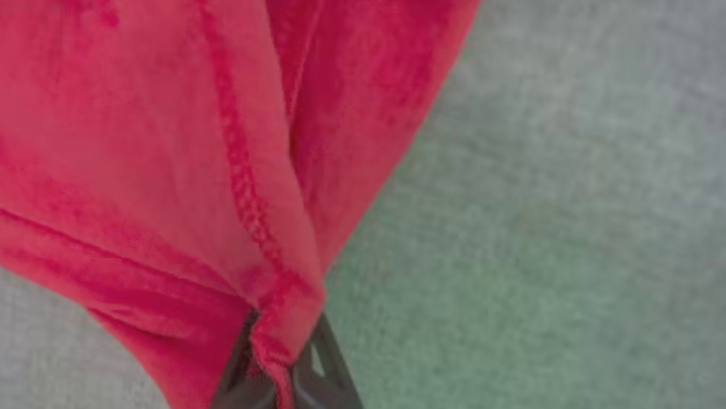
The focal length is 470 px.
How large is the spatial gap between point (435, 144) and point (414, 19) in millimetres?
23

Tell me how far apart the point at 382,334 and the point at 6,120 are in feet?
0.309

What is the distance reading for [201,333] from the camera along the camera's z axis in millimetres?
96

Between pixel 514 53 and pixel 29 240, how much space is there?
0.109 m

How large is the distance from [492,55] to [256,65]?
44 millimetres

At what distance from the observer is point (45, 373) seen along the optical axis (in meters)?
0.109

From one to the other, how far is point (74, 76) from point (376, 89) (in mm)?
61

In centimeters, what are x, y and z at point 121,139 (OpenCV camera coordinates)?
(-4.9, -1.3, 9.0)

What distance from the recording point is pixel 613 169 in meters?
0.099

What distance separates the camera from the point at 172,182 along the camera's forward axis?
0.091 metres

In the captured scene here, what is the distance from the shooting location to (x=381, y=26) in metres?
0.088

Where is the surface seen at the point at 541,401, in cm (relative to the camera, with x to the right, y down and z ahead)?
(3.7, 4.2, 10.6)

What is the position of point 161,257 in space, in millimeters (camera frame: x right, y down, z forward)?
(-43, 11, 96)

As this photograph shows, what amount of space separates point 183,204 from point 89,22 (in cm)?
4.1

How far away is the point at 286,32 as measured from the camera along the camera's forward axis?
0.087m

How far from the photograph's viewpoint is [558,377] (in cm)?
10.5

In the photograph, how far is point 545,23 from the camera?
0.095m

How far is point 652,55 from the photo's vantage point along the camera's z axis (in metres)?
0.096
